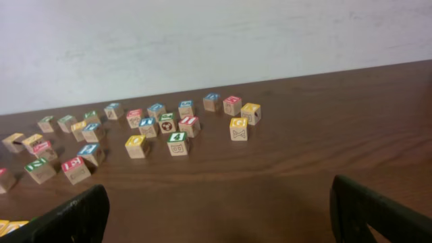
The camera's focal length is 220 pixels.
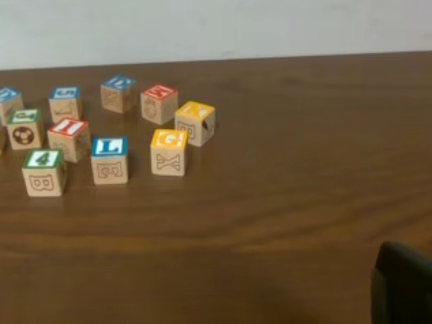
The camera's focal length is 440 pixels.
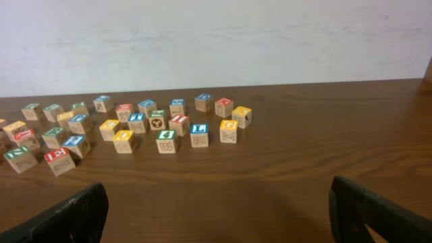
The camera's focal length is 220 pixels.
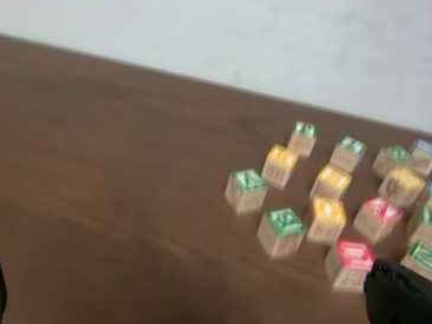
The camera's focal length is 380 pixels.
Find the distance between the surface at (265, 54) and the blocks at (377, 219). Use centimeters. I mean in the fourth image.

30.6 cm

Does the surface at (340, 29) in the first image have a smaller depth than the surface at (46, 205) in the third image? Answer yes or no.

no

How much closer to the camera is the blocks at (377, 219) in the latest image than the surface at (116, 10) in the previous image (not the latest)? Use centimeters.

13.3 cm

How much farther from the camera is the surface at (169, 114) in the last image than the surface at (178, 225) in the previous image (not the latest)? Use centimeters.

26.1 cm

